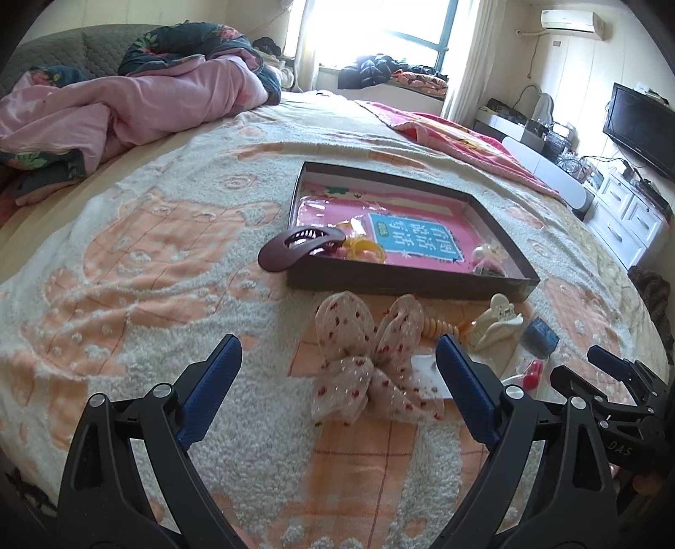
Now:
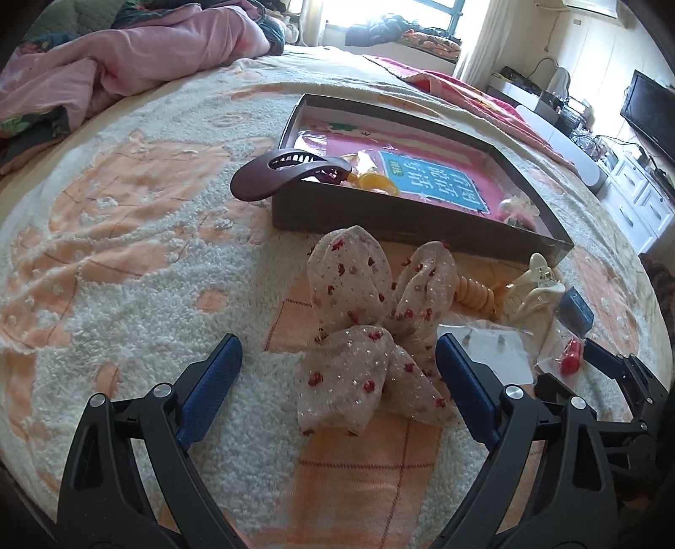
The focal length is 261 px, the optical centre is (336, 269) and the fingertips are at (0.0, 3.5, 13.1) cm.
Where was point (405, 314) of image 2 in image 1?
[384, 349]
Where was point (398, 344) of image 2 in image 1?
[379, 368]
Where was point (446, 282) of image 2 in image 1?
[415, 324]
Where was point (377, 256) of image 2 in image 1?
[362, 310]
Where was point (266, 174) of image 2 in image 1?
[283, 251]
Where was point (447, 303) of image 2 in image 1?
[415, 340]
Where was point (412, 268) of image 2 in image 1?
[391, 316]
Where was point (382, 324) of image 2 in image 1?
[369, 355]
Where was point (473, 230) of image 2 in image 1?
[443, 281]
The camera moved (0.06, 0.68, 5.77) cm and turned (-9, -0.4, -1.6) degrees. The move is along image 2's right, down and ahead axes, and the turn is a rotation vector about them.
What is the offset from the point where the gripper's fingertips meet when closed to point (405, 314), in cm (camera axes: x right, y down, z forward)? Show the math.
In image 1: (384, 349)
Lens distortion: small
Without the rotation = (384, 349) rotated by (9, 0.4, 1.6) degrees = (383, 307)
Shift in x = 383 - 405 = -22 px
Pixels from centre = 383 - 336 = 47 px
Depth = (focal length × move right - pixels from centre × move ahead) / shift = (261 × 0.06 - 47 × 5.77) / (-22) = (15.66 - 271.19) / (-22) = -255.53 / (-22) = 11.6 cm
Right of the camera ≈ 3.2 cm
Down from the camera ≈ 2.1 cm
From the fingertips = (right, down, depth) - fingertips = (3.2, 2.1, 11.6) - (0.0, 3.5, 13.1) = (3.2, -1.4, -1.5) cm
Between the fingers? maybe
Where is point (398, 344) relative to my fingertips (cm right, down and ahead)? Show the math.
In image 1: (379, 368)
Lens distortion: small
Without the rotation = (379, 368) rotated by (9, 0.4, 1.6) degrees = (377, 325)
Shift in x = 377 - 398 = -21 px
Pixels from centre = 377 - 336 = 41 px
Depth = (focal length × move right - pixels from centre × move ahead) / shift = (261 × 0.06 - 41 × 5.77) / (-21) = (15.66 - 236.57) / (-21) = -220.91 / (-21) = 10.5 cm
Right of the camera ≈ 2.6 cm
Down from the camera ≈ 3.2 cm
From the fingertips = (right, down, depth) - fingertips = (2.6, 3.2, 10.5) - (0.0, 3.5, 13.1) = (2.6, -0.3, -2.6) cm
Between the fingers? maybe
